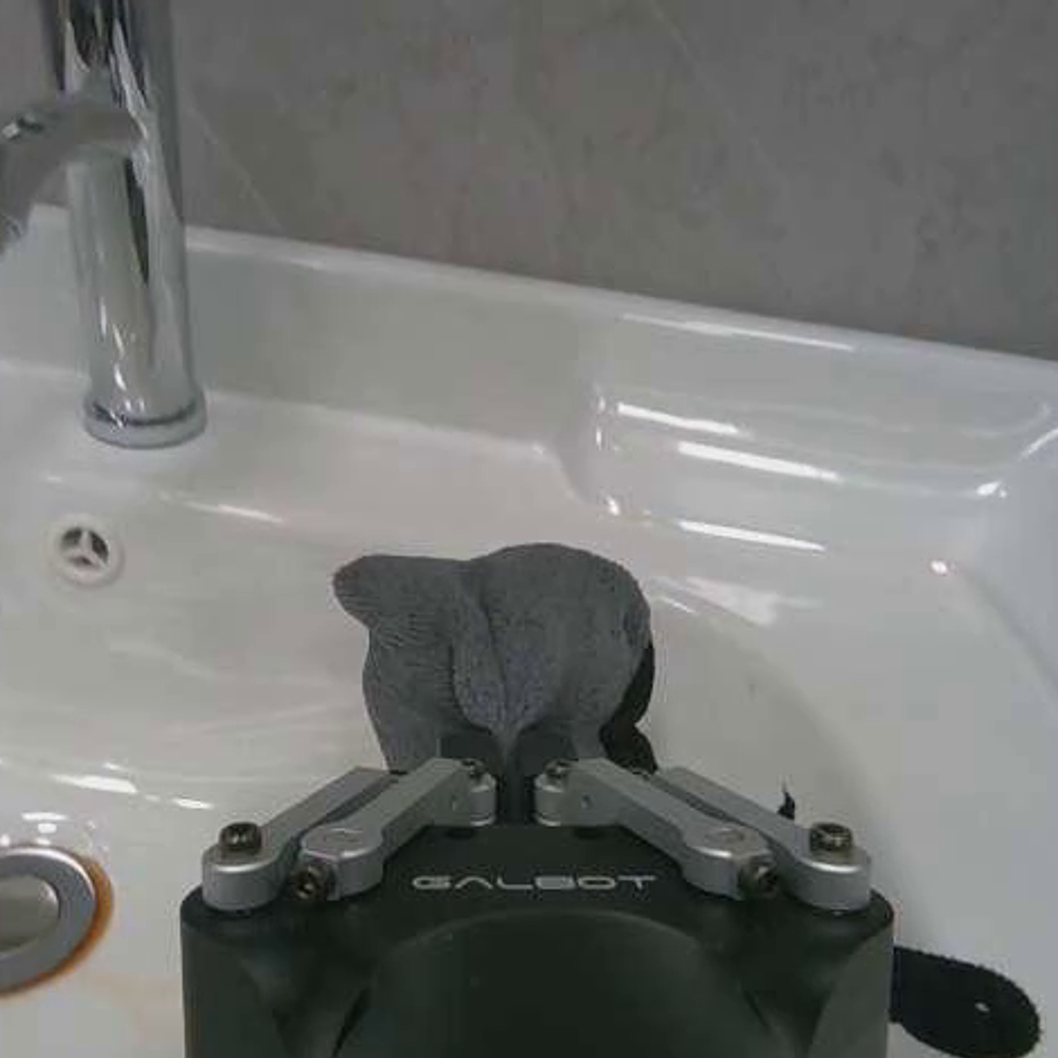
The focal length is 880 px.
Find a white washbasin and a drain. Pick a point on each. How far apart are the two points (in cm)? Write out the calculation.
White washbasin: pixel (924, 606), depth: about 35.1 cm
Drain: pixel (88, 557), depth: about 33.6 cm
Difference in the image plane: about 32.9 cm
Depth difference = 35.1 - 33.6 = 1.5 cm
Distance = sqrt(difference in the image plane^2 + depth difference^2) = sqrt(32.9^2 + 1.5^2) = 32.9 cm
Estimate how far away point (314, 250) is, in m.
0.379
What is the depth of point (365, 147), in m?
0.368
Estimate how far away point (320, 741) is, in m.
0.340
